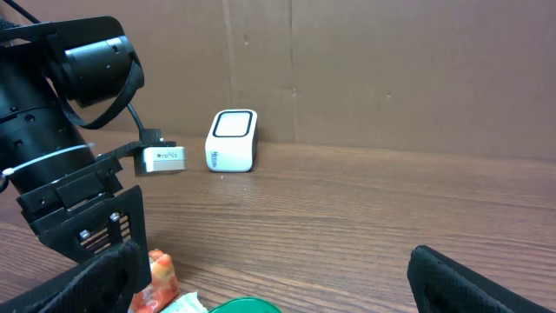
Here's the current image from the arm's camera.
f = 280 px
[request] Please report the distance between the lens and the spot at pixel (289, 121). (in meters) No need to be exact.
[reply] 0.63 meters
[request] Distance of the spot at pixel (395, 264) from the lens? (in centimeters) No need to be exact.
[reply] 32 centimeters
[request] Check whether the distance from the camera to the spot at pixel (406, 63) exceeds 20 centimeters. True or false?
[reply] true
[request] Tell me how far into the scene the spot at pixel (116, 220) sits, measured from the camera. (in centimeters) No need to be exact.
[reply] 20 centimeters
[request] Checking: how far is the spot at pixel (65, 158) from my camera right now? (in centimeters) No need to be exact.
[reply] 21 centimeters
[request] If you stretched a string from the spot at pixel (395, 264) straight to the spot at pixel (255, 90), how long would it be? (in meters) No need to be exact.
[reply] 0.45 meters
